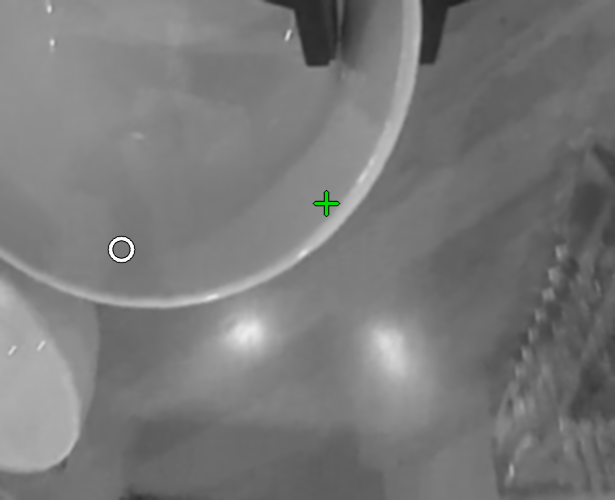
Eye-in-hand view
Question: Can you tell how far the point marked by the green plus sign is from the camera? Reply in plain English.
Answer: It's roughly 12 centimetres from the lens.

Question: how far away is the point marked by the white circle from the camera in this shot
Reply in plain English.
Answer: It's roughly 13 centimetres from the lens.

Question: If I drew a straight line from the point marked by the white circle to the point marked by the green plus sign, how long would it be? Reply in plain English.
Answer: Around 5 centimetres, point to point.

